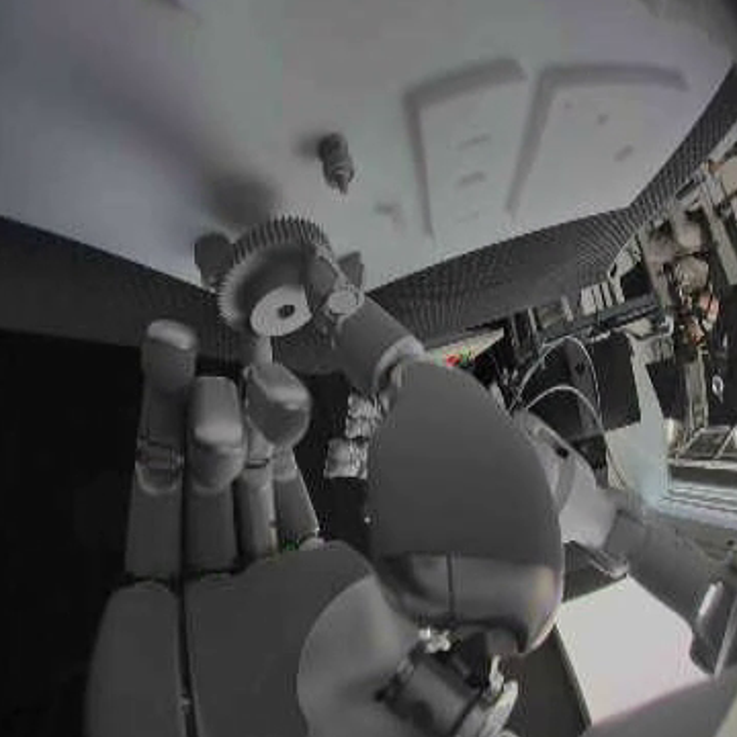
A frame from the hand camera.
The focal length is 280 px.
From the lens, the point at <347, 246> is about 0.192 m away.
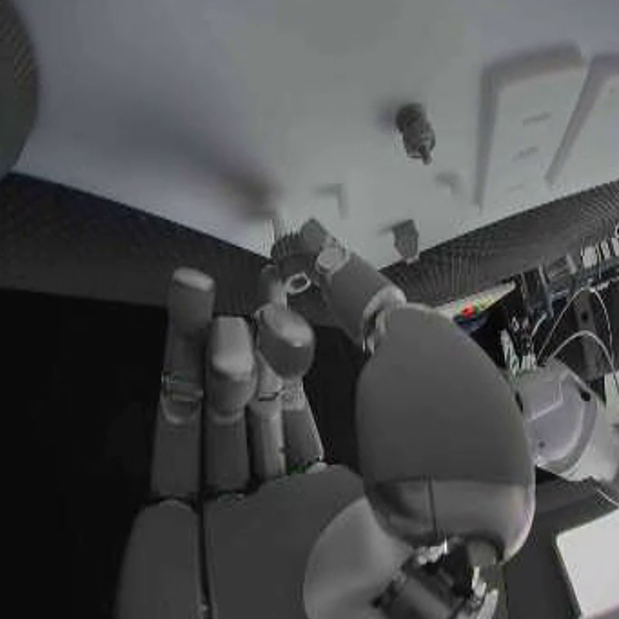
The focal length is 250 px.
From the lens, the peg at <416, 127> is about 0.084 m away.
